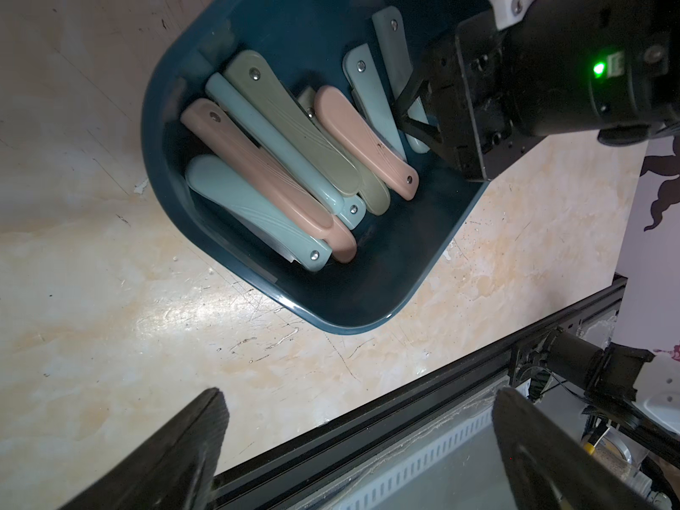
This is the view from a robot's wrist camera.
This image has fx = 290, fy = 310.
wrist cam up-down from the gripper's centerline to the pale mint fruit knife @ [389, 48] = Up by 11.3 cm
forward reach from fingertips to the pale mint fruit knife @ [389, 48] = 16.4 cm
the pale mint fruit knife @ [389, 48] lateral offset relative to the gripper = Right by 2.3 cm
